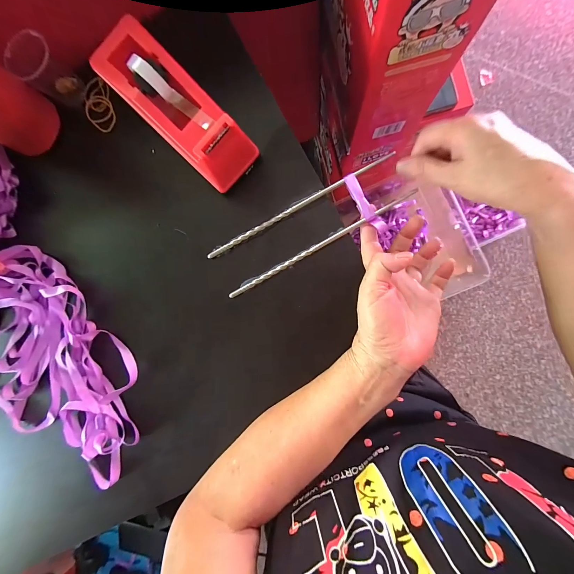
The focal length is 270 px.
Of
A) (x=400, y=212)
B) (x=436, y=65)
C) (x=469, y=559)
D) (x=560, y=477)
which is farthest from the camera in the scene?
(x=400, y=212)

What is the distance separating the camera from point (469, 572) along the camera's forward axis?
163 millimetres

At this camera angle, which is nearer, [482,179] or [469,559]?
[469,559]

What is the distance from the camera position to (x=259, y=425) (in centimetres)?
26.0

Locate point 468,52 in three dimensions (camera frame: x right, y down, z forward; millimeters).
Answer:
(708, -912, 1044)

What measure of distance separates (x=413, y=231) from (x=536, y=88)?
1.29m

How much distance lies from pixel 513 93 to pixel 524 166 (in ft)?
4.08

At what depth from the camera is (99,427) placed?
302mm

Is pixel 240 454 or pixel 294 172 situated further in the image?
pixel 294 172

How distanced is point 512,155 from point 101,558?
1.09 meters

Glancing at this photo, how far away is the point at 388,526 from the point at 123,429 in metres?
0.28

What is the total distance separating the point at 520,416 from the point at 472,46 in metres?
1.42

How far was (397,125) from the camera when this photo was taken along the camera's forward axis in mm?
403

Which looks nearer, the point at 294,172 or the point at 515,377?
the point at 294,172

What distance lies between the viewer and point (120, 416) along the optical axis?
0.31 m

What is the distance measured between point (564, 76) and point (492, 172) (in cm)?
135.9

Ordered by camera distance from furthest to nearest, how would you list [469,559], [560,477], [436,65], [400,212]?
[400,212], [436,65], [560,477], [469,559]

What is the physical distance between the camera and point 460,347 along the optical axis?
0.99m

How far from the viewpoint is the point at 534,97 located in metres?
1.00

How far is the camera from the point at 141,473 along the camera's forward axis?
0.32m

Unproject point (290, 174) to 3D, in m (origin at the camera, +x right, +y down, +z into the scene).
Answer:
(0.005, -0.129, 0.310)

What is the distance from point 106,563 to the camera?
0.66 meters

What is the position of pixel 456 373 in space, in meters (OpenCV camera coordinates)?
(0.631, 0.321, 0.993)
